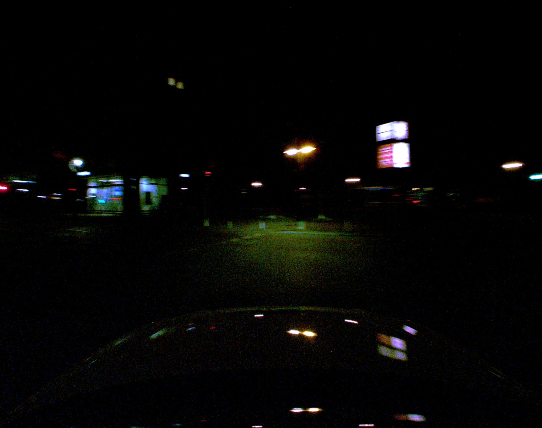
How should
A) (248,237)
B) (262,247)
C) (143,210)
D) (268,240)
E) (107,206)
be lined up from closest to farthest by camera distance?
(262,247)
(268,240)
(248,237)
(143,210)
(107,206)

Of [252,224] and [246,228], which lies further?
[252,224]

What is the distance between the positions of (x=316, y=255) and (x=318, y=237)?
2807 millimetres

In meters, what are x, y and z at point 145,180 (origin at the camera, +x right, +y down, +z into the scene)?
(-12.19, -3.19, 26.97)

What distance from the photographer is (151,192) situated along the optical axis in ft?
85.6

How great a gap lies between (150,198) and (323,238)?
2101cm

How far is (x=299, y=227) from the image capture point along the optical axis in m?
12.0

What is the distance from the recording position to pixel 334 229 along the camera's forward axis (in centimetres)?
1112

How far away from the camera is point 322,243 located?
352 inches

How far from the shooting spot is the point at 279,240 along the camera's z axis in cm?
968

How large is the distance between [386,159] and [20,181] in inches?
1561

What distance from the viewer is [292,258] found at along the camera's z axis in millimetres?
6894

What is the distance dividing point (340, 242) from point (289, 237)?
1983 millimetres

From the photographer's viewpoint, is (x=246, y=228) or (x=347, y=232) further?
(x=246, y=228)

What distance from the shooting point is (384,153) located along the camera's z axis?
46.4 ft

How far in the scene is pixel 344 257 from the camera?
6.97 metres

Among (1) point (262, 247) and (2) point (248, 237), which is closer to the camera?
(1) point (262, 247)

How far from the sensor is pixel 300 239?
9710mm

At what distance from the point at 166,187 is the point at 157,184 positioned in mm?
850

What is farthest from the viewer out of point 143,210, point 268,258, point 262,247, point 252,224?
point 143,210

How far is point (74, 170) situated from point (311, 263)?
92.9ft

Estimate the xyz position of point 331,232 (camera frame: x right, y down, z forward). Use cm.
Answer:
(241, 71, 1084)

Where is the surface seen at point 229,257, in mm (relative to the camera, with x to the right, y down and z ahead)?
(-1046, 1086, 6984)
